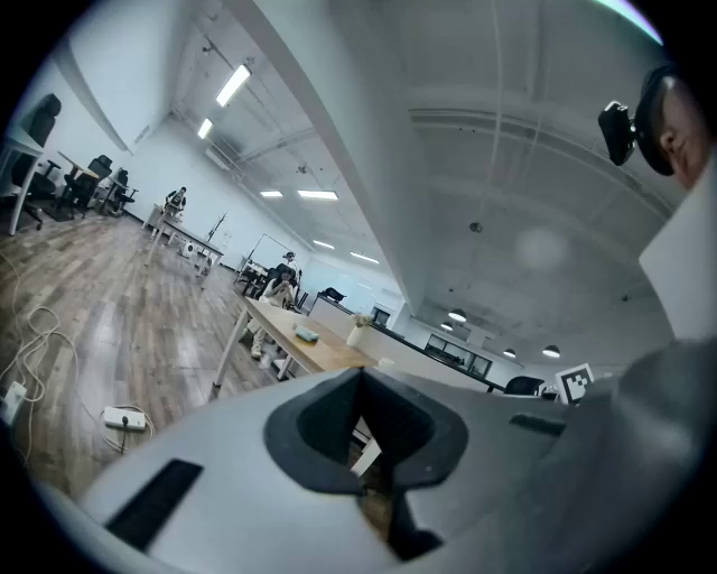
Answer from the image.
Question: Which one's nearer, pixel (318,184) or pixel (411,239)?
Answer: Pixel (411,239).

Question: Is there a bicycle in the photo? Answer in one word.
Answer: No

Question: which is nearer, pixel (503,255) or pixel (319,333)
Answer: Pixel (319,333).

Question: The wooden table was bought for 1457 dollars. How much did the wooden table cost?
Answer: 1457 dollars

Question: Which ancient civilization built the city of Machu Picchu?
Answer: Machu Picchu was built by the Inca civilization.

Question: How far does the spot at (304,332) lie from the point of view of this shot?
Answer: 0.94m.

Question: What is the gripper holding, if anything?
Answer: The gripper doesn't appear to be holding anything.

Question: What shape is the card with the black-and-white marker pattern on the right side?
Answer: Square

